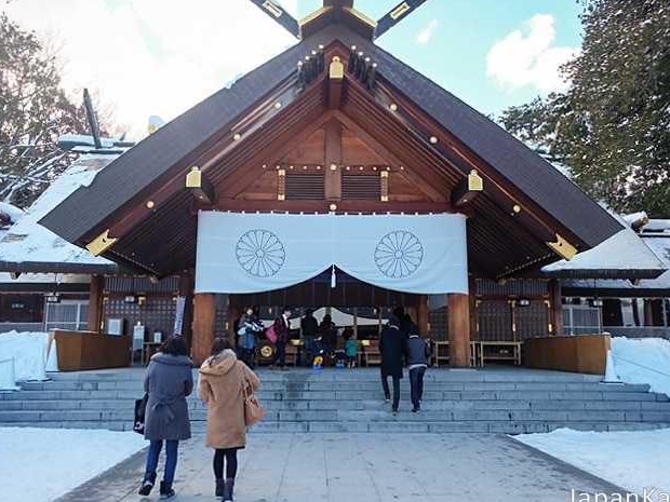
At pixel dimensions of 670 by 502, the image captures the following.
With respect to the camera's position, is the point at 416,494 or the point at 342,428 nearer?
the point at 416,494

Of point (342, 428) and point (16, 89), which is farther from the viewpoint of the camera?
point (16, 89)

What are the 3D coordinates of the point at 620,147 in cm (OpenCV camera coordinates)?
(593, -216, 1160)

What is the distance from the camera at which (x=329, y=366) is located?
14.5 meters

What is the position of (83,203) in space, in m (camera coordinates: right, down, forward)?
(-4.18, -0.79, 9.21)

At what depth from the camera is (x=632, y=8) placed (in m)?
12.6

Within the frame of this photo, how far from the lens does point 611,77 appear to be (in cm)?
1170

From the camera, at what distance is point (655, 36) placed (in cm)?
1062

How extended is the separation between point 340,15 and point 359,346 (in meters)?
8.36

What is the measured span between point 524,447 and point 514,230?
18.7ft

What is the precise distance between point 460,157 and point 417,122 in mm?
1038

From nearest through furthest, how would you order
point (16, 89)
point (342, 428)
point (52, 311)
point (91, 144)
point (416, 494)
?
point (416, 494)
point (342, 428)
point (16, 89)
point (52, 311)
point (91, 144)

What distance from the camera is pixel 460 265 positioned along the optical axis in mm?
11379

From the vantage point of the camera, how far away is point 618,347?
37.0 feet

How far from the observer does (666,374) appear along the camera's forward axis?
9897mm

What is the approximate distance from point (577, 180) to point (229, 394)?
1155cm

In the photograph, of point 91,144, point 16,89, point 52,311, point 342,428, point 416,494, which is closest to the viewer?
point 416,494

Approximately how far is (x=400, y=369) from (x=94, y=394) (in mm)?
5075

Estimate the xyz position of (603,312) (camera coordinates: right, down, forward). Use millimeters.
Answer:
(8364, 1917, 17421)

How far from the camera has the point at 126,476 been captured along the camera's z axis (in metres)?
5.84

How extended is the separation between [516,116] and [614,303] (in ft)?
46.6

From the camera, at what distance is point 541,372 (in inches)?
472

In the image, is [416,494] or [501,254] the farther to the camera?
[501,254]
